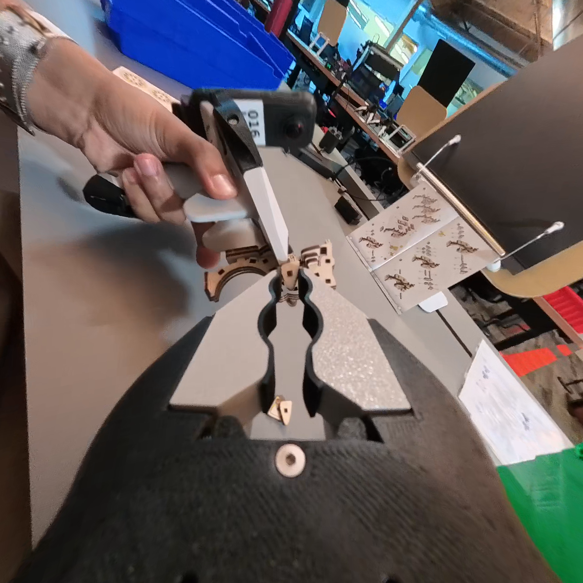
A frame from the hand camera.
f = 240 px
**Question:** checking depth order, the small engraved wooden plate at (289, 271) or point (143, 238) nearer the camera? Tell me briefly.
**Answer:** The small engraved wooden plate at (289, 271) is closer.

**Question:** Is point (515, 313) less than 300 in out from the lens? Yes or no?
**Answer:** yes

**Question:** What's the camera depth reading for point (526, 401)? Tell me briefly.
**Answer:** Roughly 19.5 in.

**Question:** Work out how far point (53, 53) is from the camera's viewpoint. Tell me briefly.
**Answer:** 6.3 in.

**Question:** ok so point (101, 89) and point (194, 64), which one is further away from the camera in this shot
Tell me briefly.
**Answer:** The farther one is point (194, 64).

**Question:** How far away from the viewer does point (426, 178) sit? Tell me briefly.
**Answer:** Roughly 17.1 in from the viewpoint.

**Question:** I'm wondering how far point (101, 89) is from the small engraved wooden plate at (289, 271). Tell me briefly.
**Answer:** It's about 7.0 in.

